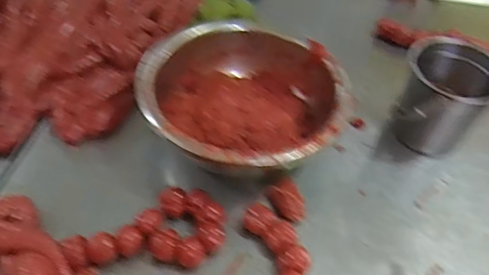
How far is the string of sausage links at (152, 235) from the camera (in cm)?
51.5
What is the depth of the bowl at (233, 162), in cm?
64.1
